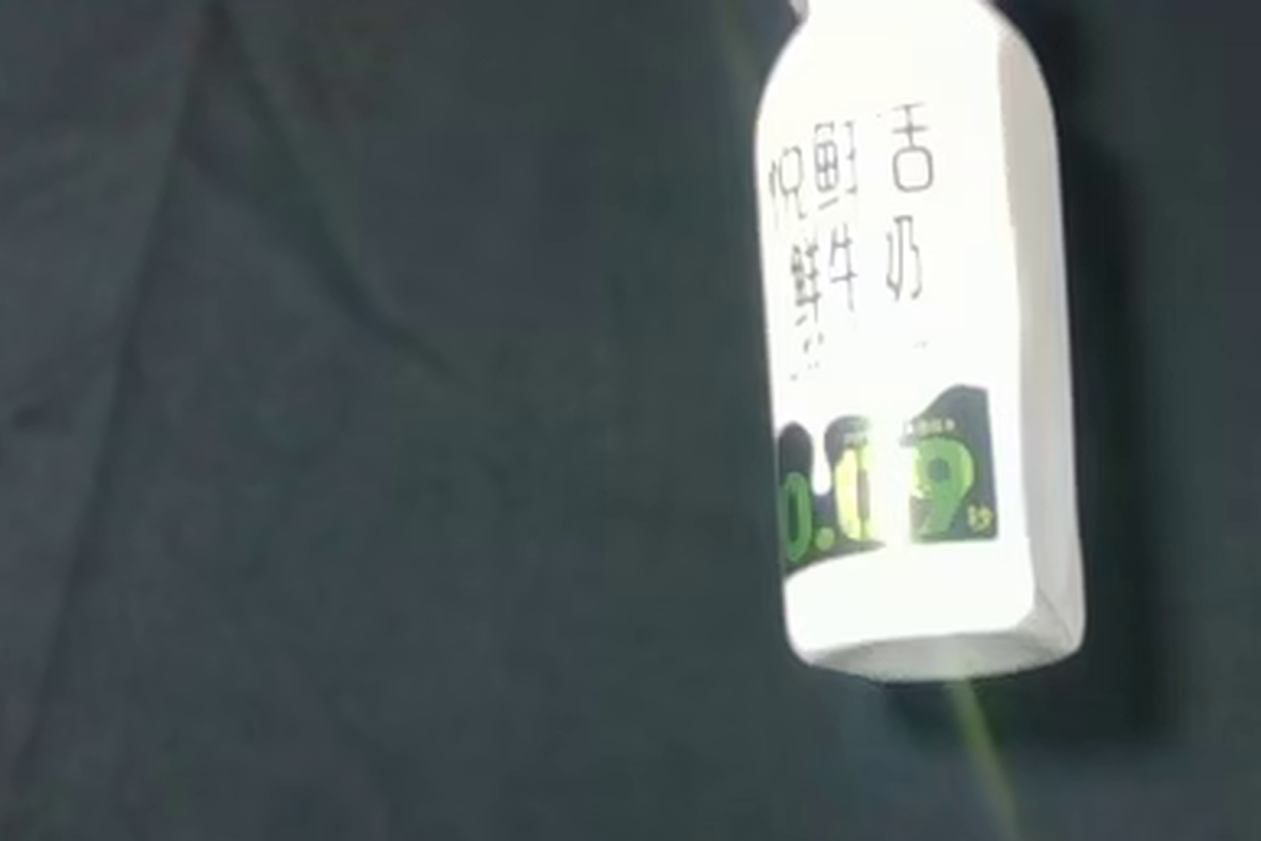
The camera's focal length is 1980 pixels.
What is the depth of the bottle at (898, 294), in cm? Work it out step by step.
Physical size ≈ 5.6 cm
Opposite edges: (762, 303), (1065, 285)
Apparent size = √((1065 - 762)² + (303 - 285)²) = 304 px
Depth = focal length × physical size / apparent size = 1980 × 5.6 / 304 = 36.5 cm
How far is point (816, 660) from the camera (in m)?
0.36
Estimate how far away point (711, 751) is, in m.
0.38
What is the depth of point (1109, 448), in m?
0.39
